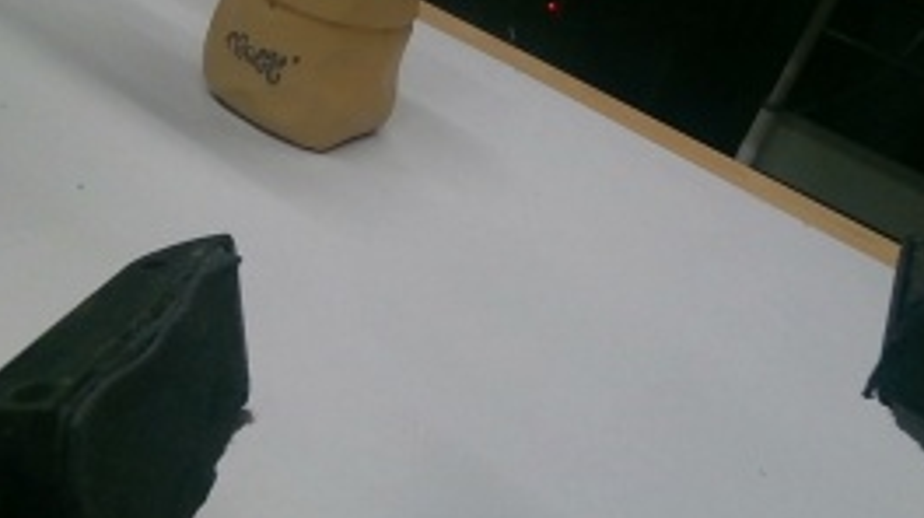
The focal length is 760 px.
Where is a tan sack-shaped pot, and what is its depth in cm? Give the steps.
Pixel: (313, 29)
Edge pixels: (218, 9), (400, 60)
Apparent span = √((400 - 218)² + (60 - 9)²) = 189 px
True span ≈ 7.7 cm
Depth = focal length × true span / apparent span = 760 × 7.7 / 189 = 31.0 cm
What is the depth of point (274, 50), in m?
0.305
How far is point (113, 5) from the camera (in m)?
0.390
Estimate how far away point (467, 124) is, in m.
0.397
